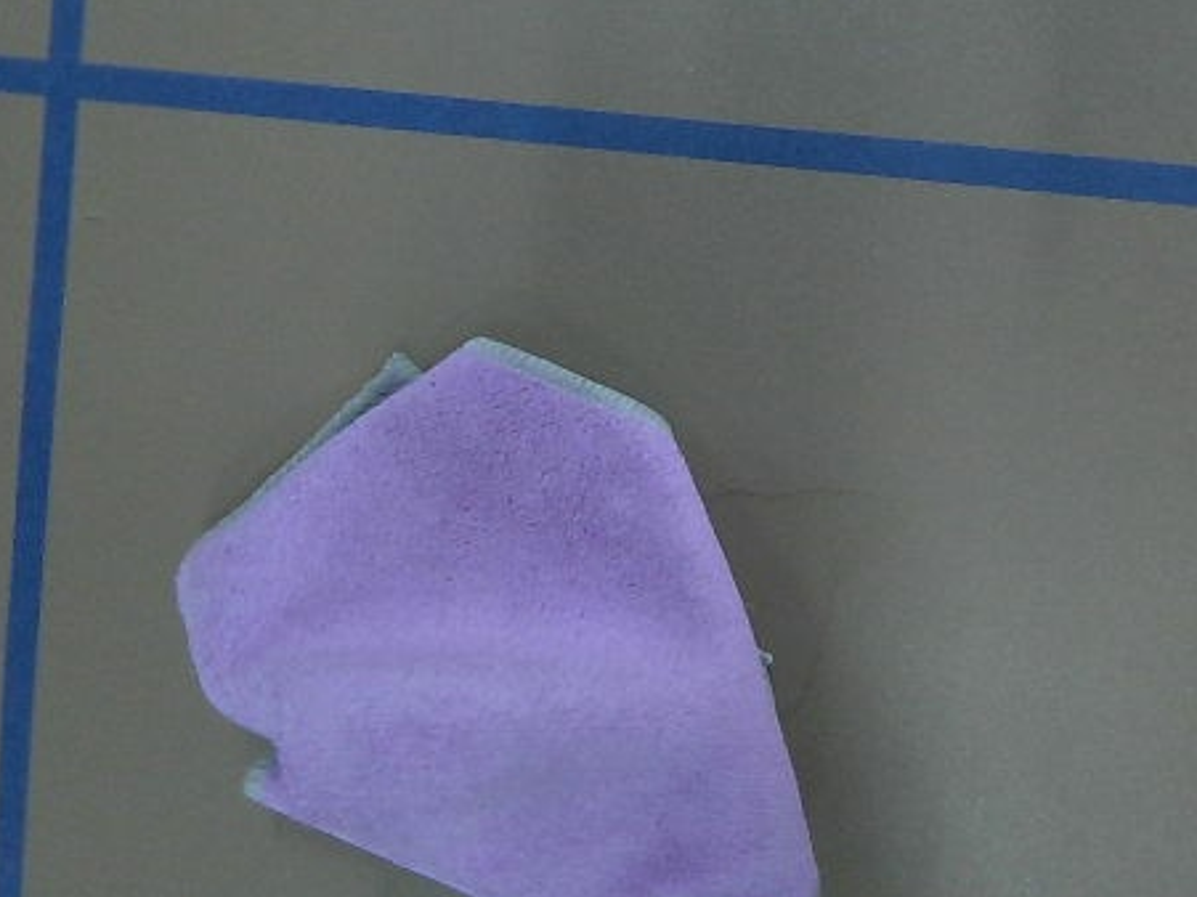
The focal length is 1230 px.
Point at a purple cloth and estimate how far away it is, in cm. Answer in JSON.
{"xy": [476, 619], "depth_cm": 31.4}
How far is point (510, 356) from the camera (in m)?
0.324
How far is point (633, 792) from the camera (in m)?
0.303
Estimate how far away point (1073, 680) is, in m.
0.329
